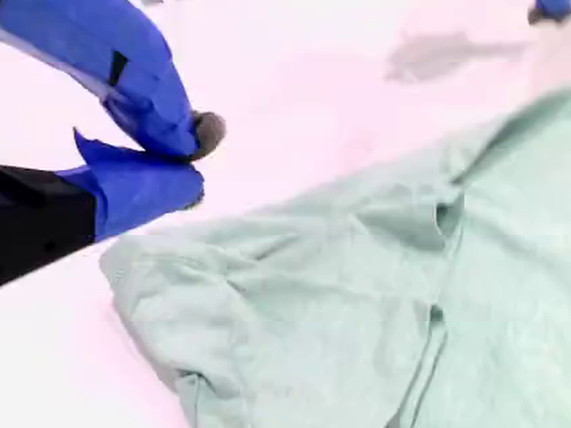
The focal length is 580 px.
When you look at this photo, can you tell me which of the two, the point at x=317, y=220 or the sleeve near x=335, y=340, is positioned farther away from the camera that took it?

the point at x=317, y=220

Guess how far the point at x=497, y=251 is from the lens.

185 millimeters

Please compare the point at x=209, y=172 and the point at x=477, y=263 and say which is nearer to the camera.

the point at x=477, y=263

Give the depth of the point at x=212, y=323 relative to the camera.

207 millimeters

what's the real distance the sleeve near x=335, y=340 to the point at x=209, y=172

127 millimeters

